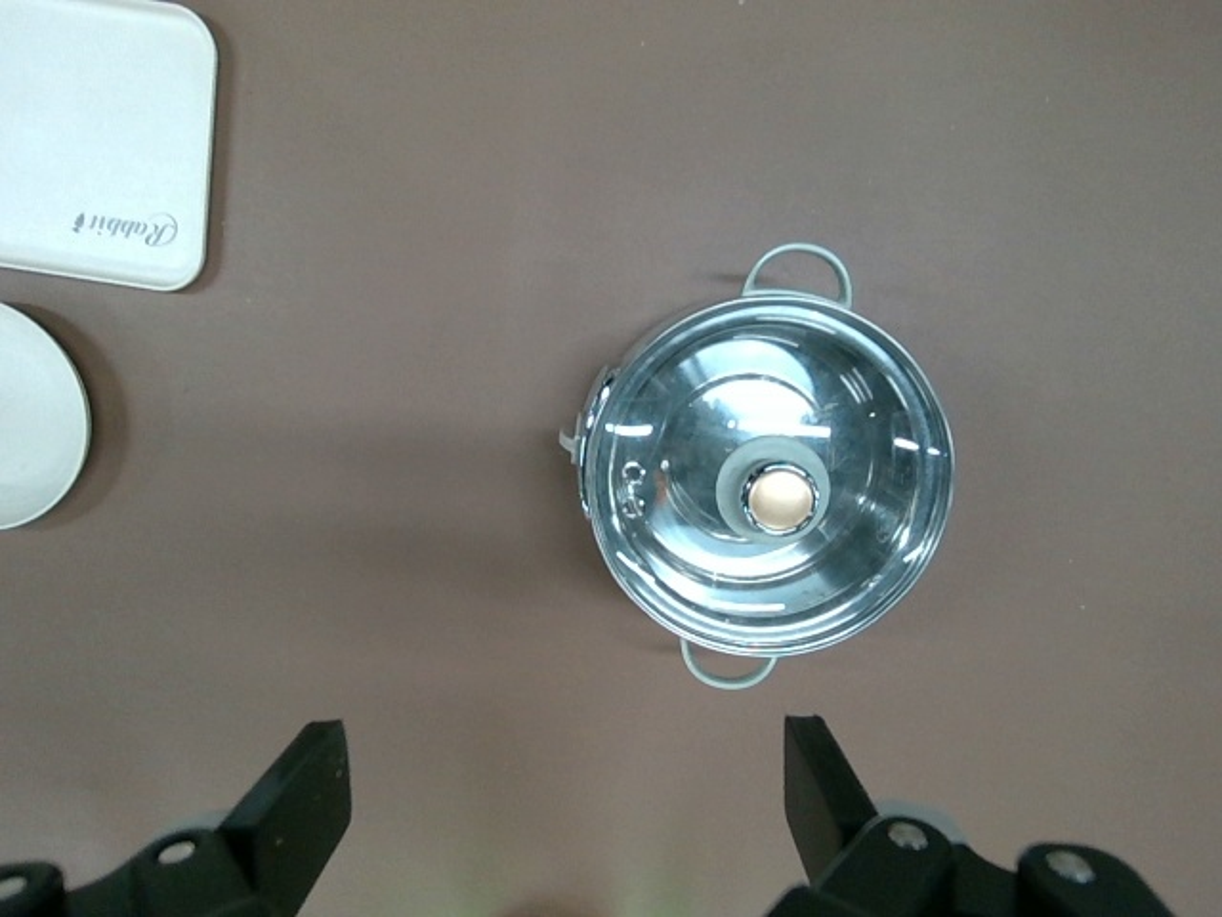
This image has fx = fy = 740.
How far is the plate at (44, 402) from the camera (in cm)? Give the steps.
True span ≈ 15.3 cm
Edge pixels: (44, 331), (44, 512)
Span in pixels = 512 - 331 = 181 px
Depth = focal length * true span / span in pixels = 740 * 15.3 / 181 = 62.6 cm
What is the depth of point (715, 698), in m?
0.648
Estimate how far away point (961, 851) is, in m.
0.101
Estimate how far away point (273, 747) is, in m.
0.674
